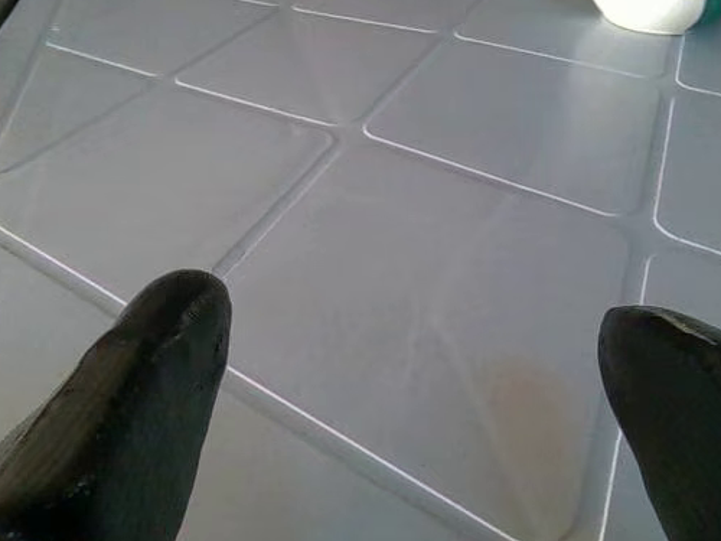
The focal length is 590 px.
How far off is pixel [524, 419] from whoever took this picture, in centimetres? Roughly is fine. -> Roughly 12 cm from the viewpoint.
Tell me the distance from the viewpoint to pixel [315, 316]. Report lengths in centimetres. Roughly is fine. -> Depth: 15 cm.
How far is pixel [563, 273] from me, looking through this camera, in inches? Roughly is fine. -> 6 in.
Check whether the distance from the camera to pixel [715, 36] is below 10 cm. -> nope
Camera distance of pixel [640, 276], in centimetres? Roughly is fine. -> The camera is 16 cm from pixel [640, 276].
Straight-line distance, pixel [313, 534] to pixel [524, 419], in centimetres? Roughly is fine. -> It's about 5 cm.
